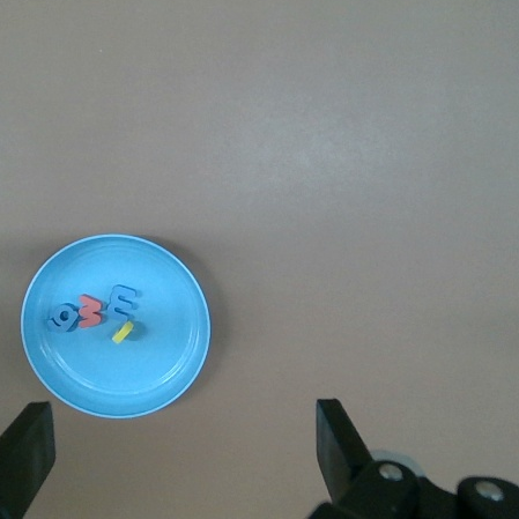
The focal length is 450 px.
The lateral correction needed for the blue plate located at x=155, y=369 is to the left.
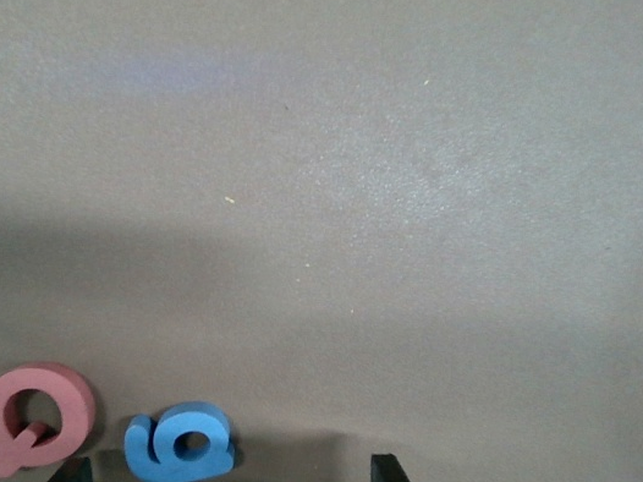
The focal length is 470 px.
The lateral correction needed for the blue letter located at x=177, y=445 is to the left.
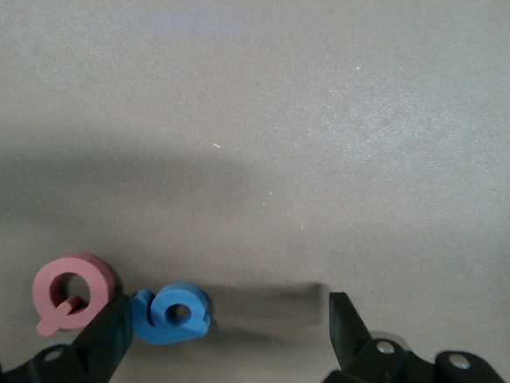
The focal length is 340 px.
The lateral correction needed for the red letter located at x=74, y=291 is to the left.
